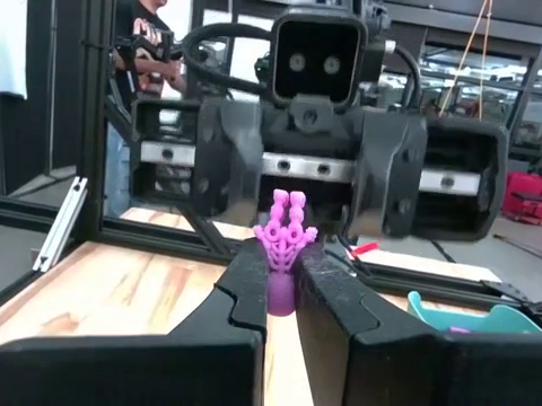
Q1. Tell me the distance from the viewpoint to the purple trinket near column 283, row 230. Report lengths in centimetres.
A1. Depth: 10 centimetres.

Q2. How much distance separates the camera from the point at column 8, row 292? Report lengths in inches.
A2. Around 17 inches.

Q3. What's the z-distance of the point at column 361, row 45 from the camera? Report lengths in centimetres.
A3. Depth: 19 centimetres.

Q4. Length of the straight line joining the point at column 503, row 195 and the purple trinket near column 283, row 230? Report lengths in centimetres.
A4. It comes to 13 centimetres.

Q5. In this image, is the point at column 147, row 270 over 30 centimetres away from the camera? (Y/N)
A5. Y

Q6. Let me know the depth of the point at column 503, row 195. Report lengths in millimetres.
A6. About 177 millimetres.

